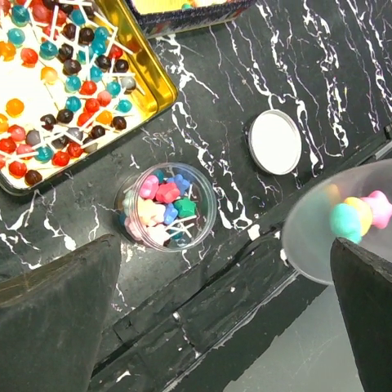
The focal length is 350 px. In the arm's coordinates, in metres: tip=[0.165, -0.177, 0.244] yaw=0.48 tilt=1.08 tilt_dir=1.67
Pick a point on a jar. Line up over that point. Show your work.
Jar: pixel (214, 208)
Going straight down, the gripper lands at: (88, 233)
Offset right in the picture: about 0.104 m
Offset up in the picture: about 0.025 m
Picture right, in the arm's axes = (cos(yaw), sin(yaw)) = (cos(0.48), sin(0.48)) = (0.887, 0.462)
Picture up, in the arm's axes = (-sin(yaw), cos(yaw)) = (-0.462, 0.887)
Move = offset right * picture right + offset up * picture up = 0.104 * (0.887, 0.462) + 0.025 * (-0.462, 0.887) = (0.081, 0.070) m
Target = tip + move = (0.165, -0.177) + (0.081, 0.070) = (0.246, -0.107) m
Distance to move = sqrt(0.081^2 + 0.070^2) = 0.107 m
Already lined up (within 0.02 m)? 0.107 >= 0.02, so no
